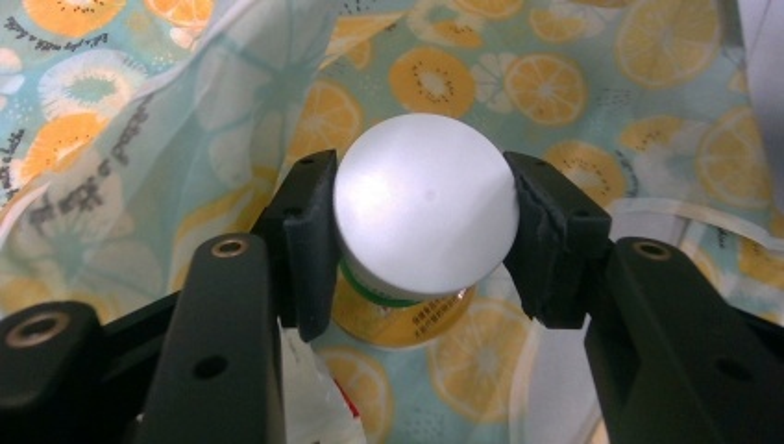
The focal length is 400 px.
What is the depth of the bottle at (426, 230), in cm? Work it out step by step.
Physical size ≈ 3.7 cm
Edges: (337, 230), (516, 230)
Apparent size = 516 - 337 = 179 px
Depth = focal length * physical size / apparent size = 400 * 3.7 / 179 = 8.3 cm
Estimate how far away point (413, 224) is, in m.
0.077
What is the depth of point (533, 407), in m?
0.175
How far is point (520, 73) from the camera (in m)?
0.231
